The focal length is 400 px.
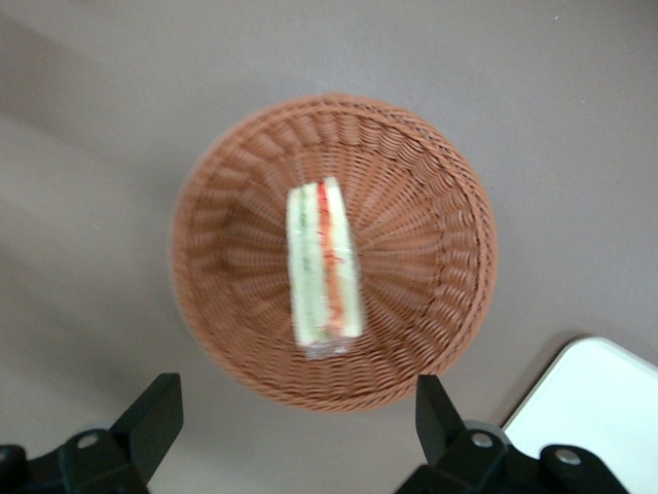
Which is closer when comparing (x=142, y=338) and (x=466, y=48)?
(x=466, y=48)

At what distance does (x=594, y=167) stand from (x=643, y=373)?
23.0 cm

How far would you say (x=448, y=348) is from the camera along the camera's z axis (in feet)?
1.202

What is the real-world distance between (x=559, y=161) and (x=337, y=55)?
0.236 meters

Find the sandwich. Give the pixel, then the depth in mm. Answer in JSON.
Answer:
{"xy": [324, 265], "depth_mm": 313}

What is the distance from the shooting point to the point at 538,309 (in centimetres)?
41.7

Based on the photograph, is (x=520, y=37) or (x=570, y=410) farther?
(x=570, y=410)

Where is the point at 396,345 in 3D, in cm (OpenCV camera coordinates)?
(6.6, 9.5, 40.8)

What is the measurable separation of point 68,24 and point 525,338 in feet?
1.797

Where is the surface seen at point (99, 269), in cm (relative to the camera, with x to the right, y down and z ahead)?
(-24.6, 1.8, 42.0)

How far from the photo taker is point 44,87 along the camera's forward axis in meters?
0.383

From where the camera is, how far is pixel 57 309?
431 millimetres

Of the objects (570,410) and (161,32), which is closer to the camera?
(161,32)

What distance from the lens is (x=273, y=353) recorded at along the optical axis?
1.346ft

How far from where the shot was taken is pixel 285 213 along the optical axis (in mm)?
391

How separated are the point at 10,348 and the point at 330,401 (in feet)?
1.191

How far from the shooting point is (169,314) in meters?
0.429

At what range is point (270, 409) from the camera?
449mm
